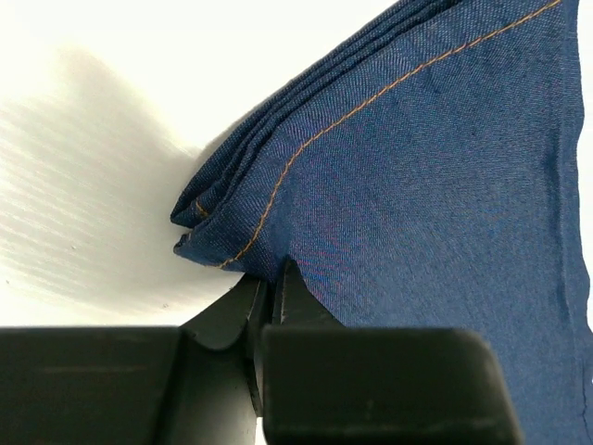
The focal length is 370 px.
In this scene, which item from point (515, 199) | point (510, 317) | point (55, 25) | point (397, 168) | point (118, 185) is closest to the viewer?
point (55, 25)

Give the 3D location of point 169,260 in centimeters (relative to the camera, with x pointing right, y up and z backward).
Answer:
(-4.5, -1.3, -13.6)

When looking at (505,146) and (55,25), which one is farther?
(505,146)

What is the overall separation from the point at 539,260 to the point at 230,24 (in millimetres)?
199

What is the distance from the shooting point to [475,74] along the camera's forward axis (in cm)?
13.3

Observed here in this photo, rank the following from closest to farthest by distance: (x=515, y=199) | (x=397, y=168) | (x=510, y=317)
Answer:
(x=397, y=168), (x=515, y=199), (x=510, y=317)

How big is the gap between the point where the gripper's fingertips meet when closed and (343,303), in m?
0.04

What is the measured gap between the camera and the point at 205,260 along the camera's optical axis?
0.13 metres

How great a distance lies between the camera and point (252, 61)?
0.11 m

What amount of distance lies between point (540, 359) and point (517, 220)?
12.8cm

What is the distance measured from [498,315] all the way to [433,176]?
114mm

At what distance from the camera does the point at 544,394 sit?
263mm

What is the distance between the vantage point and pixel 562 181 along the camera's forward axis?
0.17 metres

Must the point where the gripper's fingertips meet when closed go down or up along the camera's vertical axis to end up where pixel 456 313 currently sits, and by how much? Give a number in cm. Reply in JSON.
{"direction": "down", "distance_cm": 3.1}

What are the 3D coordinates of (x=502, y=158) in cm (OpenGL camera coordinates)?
(9.3, 3.0, -15.8)

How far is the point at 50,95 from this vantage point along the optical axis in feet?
0.32

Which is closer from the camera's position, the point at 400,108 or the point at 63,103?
the point at 63,103

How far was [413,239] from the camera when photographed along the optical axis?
0.537ft

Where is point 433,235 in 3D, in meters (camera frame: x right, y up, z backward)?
(0.066, -0.005, -0.167)

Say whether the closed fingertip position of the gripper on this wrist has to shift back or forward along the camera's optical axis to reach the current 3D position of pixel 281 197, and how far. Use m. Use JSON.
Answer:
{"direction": "back", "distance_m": 0.022}

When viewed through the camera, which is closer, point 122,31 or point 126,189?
point 122,31

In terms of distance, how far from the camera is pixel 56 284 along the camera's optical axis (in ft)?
0.42

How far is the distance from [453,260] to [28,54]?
7.15 inches

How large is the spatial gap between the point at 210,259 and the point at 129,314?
0.147 feet

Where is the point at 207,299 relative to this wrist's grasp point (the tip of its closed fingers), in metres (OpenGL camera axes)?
(-0.029, -0.014, -0.003)

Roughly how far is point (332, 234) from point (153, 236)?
0.223ft

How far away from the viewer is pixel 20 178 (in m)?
0.10
